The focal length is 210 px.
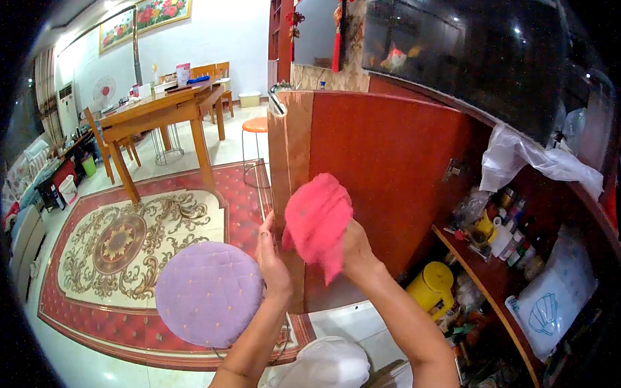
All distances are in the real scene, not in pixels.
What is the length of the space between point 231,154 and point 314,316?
1.551 meters

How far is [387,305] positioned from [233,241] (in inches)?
35.65

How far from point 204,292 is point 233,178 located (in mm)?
1121

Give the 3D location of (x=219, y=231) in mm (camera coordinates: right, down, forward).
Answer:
(-503, 206, 1054)

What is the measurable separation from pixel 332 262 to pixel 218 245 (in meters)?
0.356

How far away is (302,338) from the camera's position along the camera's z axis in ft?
2.131

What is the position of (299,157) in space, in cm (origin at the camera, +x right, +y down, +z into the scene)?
(-1.6, -5.2, 29.1)

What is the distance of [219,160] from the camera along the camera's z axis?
64.14 inches

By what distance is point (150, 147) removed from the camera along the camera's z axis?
145.4 centimetres

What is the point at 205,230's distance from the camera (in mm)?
1034

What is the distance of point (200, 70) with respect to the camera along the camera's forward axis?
6.094 feet

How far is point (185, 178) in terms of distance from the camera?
1339 millimetres

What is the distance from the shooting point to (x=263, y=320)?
0.288 m

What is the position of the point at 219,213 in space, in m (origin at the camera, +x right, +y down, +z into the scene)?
(-0.545, 0.116, 1.146)

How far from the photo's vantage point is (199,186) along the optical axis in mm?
1296

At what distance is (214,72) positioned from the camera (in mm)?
2025
